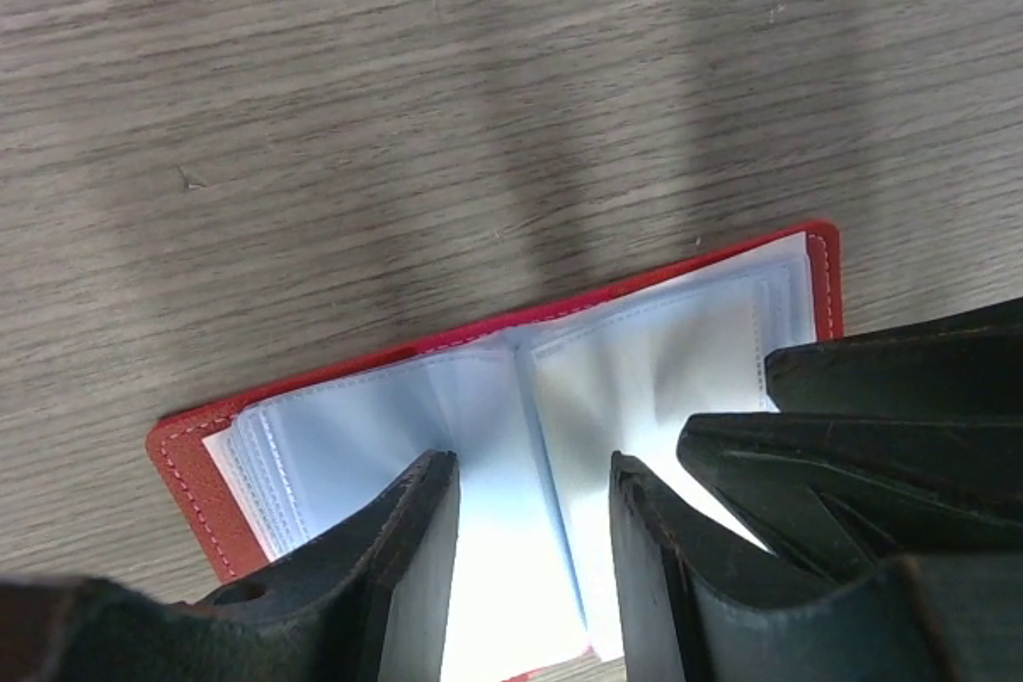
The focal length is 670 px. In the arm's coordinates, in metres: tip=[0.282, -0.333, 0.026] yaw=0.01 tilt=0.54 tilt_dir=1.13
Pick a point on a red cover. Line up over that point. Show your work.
Red cover: at (179, 456)
Going straight down, the gripper lands at: (521, 446)
Gap right in the picture ≈ -0.073 m
Gap up in the picture ≈ 0.006 m
Picture right, in the arm's axes = (cos(yaw), sin(yaw)) = (cos(0.01), sin(0.01)) = (1.000, 0.010)
Picture up, in the arm's axes = (-sin(yaw), cos(yaw)) = (-0.010, 1.000)
Move = gap right × picture right + gap up × picture up = -0.073 × (1.000, 0.010) + 0.006 × (-0.010, 1.000) = (-0.073, 0.005) m
Goal = tip + move = (0.282, -0.333) + (-0.073, 0.005) = (0.209, -0.328) m
Length of the move = √((-0.073)² + 0.005²) = 0.073 m
Lined up before moving (within 0.02 m)? 0.073 ≥ 0.02, so no
